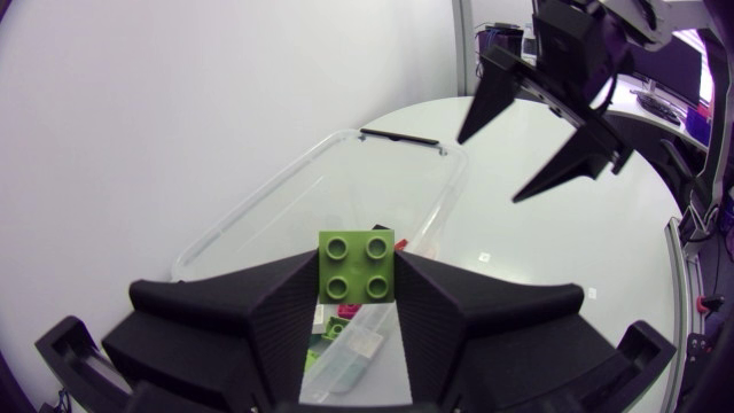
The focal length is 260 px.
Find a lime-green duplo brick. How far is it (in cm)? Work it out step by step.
Position in the image: (357, 266)
Edges: (355, 230), (358, 304)
Span in pixels = sqrt((358 - 355)^2 + (304 - 230)^2) = 74 px
Real span ≈ 3.0 cm
Depth = focal length * real span / span in pixels = 260 * 3.0 / 74 = 10.5 cm
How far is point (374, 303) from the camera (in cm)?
9.6
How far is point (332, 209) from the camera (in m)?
0.358
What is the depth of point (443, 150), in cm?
27.3
